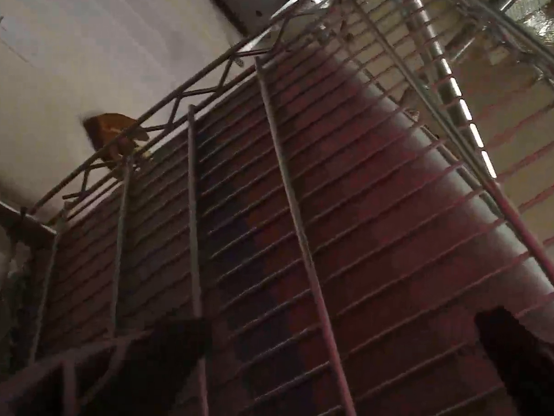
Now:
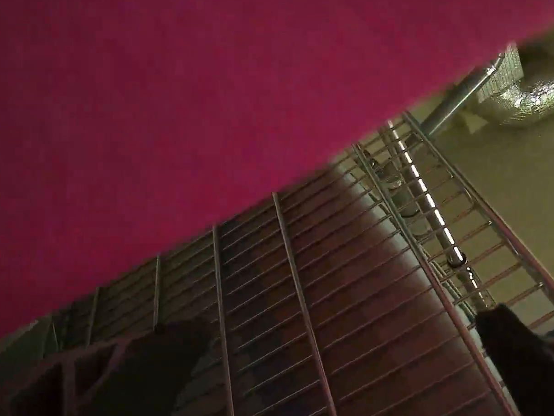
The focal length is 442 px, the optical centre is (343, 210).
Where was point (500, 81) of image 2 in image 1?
[525, 6]
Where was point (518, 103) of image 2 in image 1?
[543, 31]
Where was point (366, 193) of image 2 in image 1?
[402, 110]
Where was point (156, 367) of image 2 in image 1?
on the gripper
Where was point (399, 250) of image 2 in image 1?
[462, 194]
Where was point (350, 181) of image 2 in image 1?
[377, 95]
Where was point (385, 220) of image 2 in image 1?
[434, 148]
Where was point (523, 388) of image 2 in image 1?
on the gripper
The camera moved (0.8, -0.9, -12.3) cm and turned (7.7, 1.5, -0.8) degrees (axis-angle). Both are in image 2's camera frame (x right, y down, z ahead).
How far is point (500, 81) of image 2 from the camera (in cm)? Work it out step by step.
Match in image 1: (525, 6)
Lens distortion: too large to triangulate
Depth ≈ 257.2 cm
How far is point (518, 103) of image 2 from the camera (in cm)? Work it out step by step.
Match in image 1: (543, 31)
Lens distortion: too large to triangulate
Depth ≈ 271.2 cm
